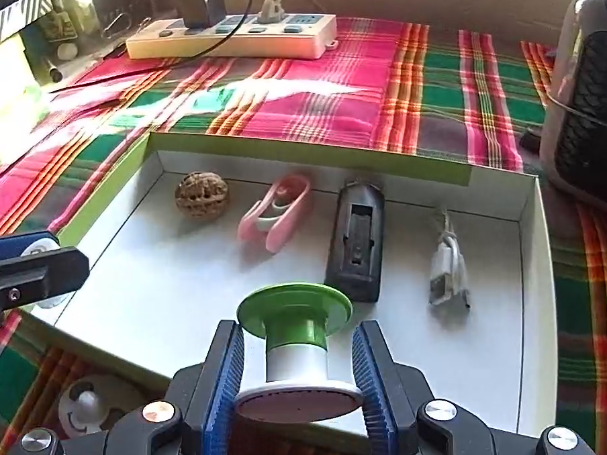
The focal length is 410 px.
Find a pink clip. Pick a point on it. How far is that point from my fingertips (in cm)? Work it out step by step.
Where the fingertips would meet: at (297, 342), depth ~ 12.9 cm
Pink clip: at (276, 216), depth ~ 22.8 cm
Ahead = object depth - fingertip depth = 22.8 - 12.9 = 9.9 cm
Right of the fingertips ~ -1.1 cm
Down from the fingertips ~ -4.3 cm
Distance = sqrt(ahead**2 + right**2 + down**2) = sqrt(9.9**2 + (-1.1)**2 + (-4.3)**2) = 10.8 cm
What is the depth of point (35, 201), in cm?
28.7
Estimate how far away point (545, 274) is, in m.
0.156
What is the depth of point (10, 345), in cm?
19.7
